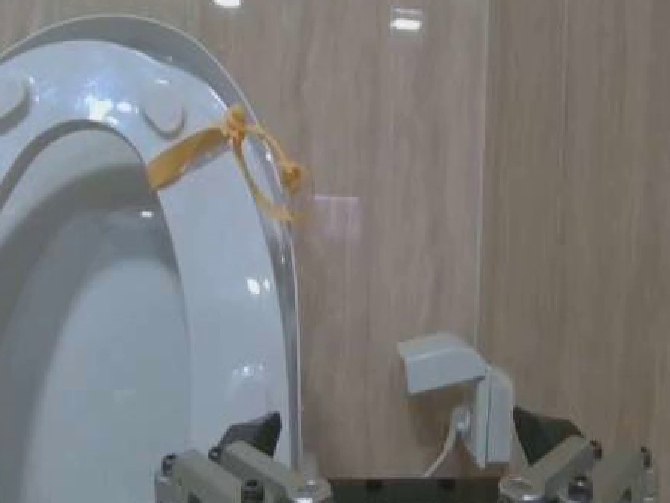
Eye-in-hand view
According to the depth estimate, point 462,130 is 79.2 cm from the camera.
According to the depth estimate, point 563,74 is 54.7 cm from the camera.
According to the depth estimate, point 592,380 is 45.7 cm from the camera.
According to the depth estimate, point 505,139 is 70.8 cm from the camera.
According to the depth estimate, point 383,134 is 78.9 cm from the camera.
